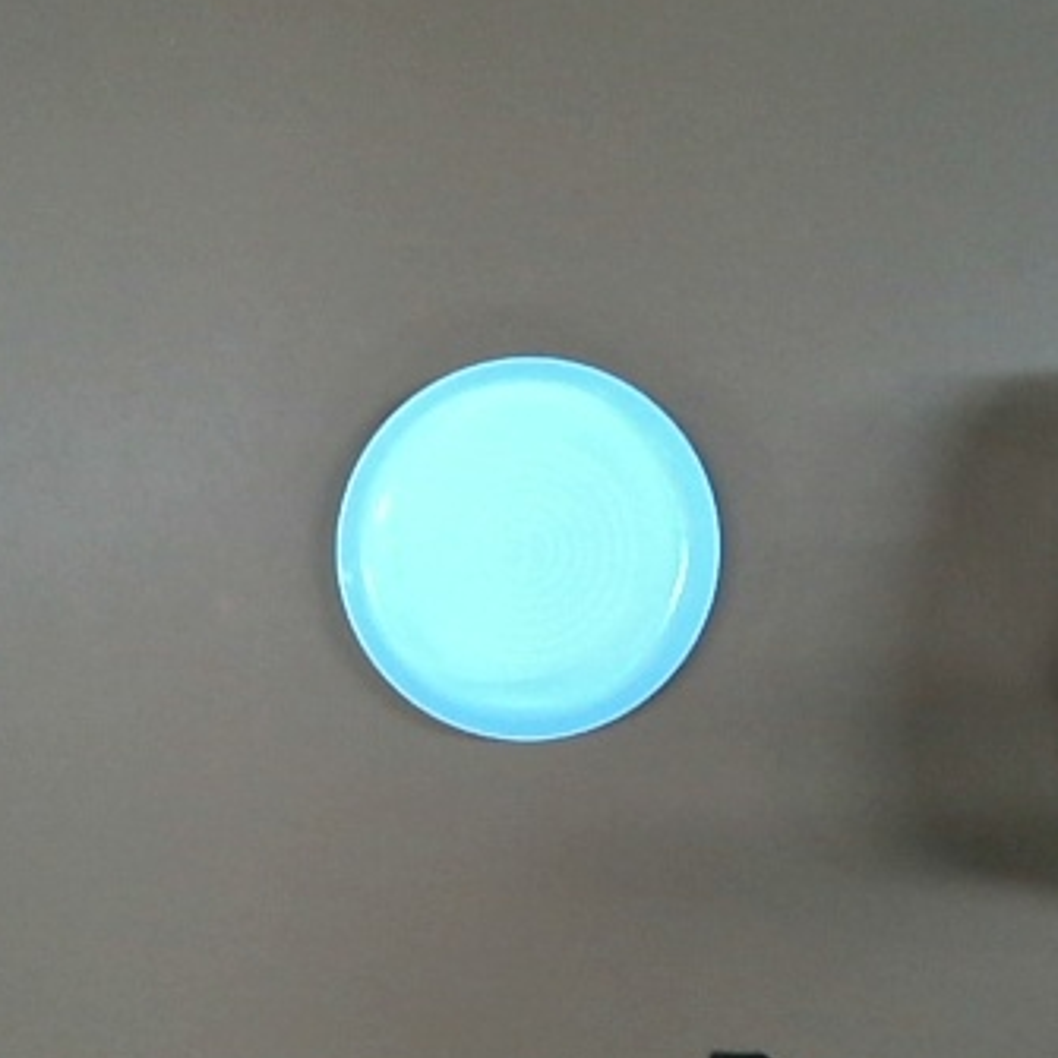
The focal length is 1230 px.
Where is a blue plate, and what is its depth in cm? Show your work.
Location: (525, 510)
Edges: (529, 358), (529, 740)
Size in pixels = 740 − 358 = 382 px
Physical size ≈ 18.6 cm
Depth = focal length × physical size / size in pixels = 1230 × 18.6 / 382 = 59.9 cm
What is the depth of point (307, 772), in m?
0.625
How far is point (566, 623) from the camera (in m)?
0.610
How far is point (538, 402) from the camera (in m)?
0.600
